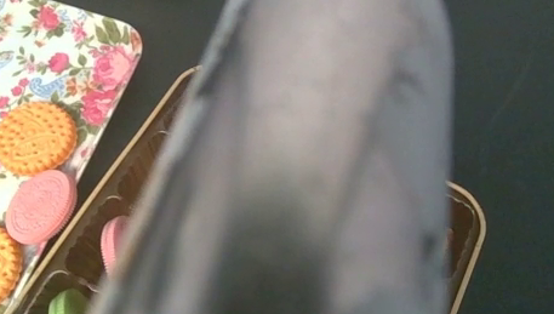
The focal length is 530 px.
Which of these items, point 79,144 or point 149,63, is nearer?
point 79,144

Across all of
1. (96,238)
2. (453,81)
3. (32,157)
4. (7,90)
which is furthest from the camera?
(453,81)

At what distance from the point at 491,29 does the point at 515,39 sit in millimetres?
18

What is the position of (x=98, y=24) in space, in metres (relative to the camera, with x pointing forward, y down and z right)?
(0.354, -0.092, -0.124)

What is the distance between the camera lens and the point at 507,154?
347 millimetres

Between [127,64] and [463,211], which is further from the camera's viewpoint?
[127,64]

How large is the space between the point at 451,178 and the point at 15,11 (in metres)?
0.321

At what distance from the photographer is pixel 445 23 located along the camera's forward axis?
0.385 metres

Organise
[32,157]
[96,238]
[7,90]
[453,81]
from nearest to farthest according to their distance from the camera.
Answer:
[96,238] < [32,157] < [7,90] < [453,81]

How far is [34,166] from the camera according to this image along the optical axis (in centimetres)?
30.9

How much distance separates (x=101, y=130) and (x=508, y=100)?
0.894ft

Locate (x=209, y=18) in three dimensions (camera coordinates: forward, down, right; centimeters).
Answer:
(37.3, -10.0, -4.9)

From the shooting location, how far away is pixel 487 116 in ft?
1.171

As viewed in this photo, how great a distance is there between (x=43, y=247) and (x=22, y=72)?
0.416 ft

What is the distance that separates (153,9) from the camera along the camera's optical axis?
1.226 feet

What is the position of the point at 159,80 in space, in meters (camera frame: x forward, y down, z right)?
(0.351, -0.052, -0.080)

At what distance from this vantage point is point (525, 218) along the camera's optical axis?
33.1cm

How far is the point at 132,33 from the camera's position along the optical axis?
0.349m

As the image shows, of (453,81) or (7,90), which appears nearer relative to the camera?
(7,90)

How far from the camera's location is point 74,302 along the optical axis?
25.5 centimetres

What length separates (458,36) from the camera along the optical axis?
1.251 ft

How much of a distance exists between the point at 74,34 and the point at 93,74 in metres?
0.037

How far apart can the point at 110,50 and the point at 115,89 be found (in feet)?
0.102
